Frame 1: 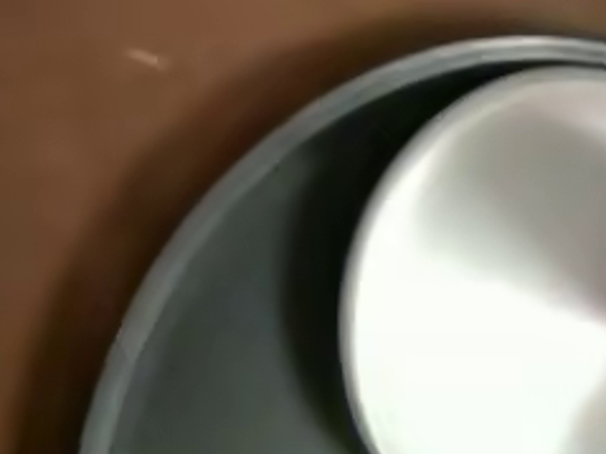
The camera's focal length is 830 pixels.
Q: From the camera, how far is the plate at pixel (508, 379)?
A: 0.326 metres
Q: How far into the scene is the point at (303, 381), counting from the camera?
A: 0.303 metres
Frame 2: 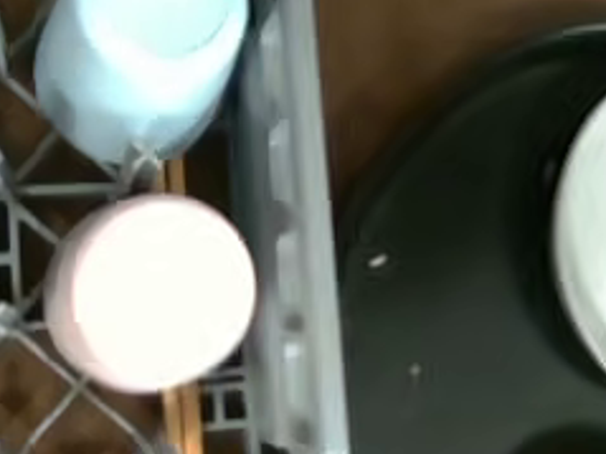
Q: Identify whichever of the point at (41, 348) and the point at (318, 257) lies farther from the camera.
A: The point at (41, 348)
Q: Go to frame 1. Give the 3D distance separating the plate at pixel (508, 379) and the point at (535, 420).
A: 0.021 metres
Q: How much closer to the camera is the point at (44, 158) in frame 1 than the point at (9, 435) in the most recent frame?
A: 0.050 metres
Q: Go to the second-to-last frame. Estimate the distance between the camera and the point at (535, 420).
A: 0.329 metres
